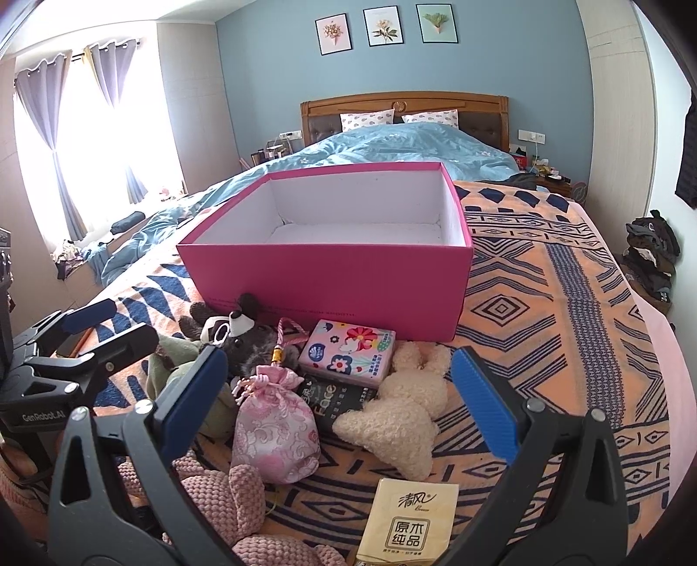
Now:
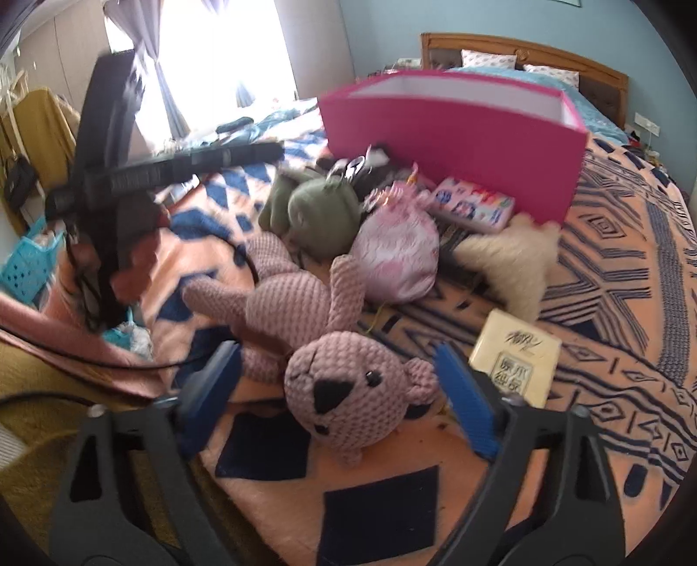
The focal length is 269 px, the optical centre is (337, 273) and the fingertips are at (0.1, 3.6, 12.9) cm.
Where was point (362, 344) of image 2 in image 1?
[268, 550]
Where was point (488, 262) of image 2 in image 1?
[366, 444]
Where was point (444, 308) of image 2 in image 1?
[338, 472]
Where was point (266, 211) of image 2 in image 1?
[151, 384]
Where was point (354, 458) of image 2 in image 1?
out of view
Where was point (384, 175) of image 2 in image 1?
[249, 347]
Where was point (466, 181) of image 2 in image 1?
[340, 323]
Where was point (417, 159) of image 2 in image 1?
[283, 313]
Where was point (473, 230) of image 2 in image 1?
[353, 383]
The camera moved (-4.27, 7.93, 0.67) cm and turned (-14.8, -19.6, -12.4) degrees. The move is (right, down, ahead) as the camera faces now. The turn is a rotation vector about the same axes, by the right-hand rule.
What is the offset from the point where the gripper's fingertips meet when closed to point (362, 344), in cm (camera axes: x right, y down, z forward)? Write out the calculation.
In image 1: (268, 550)
Lens distortion: too large to triangulate
Depth ~ 11.2 cm
Right of the camera = (x - centre x) * depth / focal length = (362 - 337) * 11.2 / 269 = 1.0 cm
Down from the camera = (y - centre y) * depth / focal length = (344 - 273) * 11.2 / 269 = 3.0 cm
Offset = (right, down, depth) - fingertips = (1.0, 3.0, 11.2) - (0.1, 3.6, 12.9) = (0.9, -0.6, -1.7) cm
If I closed now, would that point be between the fingertips? maybe
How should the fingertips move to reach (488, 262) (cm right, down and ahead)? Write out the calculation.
In image 1: (366, 444)
Lens distortion: too large to triangulate
Depth ~ 14.3 cm
Right of the camera ~ 9.1 cm
Down from the camera ~ -0.6 cm
Offset = (right, down, depth) - fingertips = (9.1, -0.6, 14.3) - (0.1, 3.6, 12.9) = (9.0, -4.2, 1.4) cm
If I closed now, would that point be between the fingertips? no
